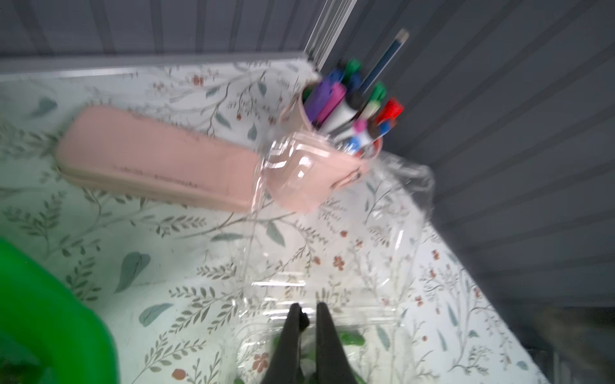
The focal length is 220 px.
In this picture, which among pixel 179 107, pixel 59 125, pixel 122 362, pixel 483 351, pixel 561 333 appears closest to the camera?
pixel 122 362

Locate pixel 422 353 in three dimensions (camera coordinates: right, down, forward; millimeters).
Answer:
(145, 190, 269)

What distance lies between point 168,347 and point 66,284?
86 millimetres

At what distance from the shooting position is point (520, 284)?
0.387 metres

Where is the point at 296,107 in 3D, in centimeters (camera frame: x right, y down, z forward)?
(-0.9, -7.0, 19.3)

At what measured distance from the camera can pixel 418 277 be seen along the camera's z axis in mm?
322

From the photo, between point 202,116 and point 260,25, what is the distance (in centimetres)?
21.2

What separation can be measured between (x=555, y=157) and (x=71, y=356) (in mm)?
504

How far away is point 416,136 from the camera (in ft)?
1.372

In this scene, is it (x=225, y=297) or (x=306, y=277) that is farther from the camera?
(x=306, y=277)

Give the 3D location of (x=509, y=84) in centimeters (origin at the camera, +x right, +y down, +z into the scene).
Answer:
(28.9, -14.3, 30.7)

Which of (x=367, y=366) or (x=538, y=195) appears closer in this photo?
(x=367, y=366)

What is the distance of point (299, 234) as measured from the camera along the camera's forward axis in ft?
0.867

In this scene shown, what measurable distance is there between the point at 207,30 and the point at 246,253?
1.037 ft

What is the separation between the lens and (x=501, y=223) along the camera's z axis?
0.373 metres

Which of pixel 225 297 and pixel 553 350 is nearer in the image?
pixel 225 297

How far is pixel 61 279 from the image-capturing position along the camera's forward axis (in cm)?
15.9

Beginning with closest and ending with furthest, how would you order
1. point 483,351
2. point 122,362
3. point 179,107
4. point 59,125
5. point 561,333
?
1. point 122,362
2. point 59,125
3. point 179,107
4. point 483,351
5. point 561,333

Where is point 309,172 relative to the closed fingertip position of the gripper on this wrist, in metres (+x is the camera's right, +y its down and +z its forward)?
(0.003, -0.068, 0.115)

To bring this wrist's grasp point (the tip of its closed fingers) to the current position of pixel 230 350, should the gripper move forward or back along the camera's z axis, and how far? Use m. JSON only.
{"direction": "forward", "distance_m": 0.091}

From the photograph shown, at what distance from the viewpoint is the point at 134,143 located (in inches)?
7.61

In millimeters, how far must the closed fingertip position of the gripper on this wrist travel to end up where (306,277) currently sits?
155

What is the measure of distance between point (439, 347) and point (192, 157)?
374mm

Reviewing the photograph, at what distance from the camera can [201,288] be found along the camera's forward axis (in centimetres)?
19.5

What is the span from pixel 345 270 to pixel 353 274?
12 millimetres

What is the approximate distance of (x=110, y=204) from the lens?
0.627 ft

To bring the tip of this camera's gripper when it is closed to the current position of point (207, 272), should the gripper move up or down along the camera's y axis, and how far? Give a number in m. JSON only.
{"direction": "down", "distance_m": 0.021}
